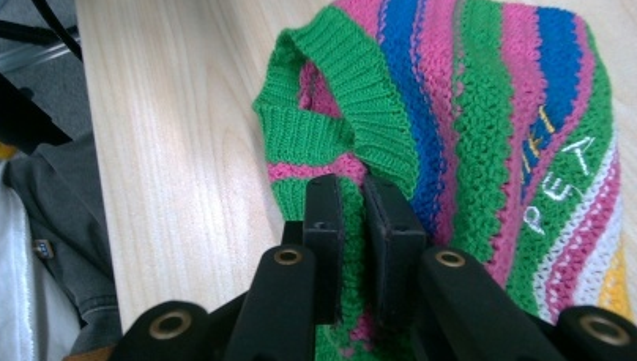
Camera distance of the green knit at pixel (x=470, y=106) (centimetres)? 8.6cm.
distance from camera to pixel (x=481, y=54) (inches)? 3.8in.
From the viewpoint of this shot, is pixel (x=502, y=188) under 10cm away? Yes.
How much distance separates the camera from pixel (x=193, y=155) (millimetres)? 168mm.
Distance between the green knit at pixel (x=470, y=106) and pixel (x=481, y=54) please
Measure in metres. 0.022m.
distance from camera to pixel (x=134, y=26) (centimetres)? 20.2cm.
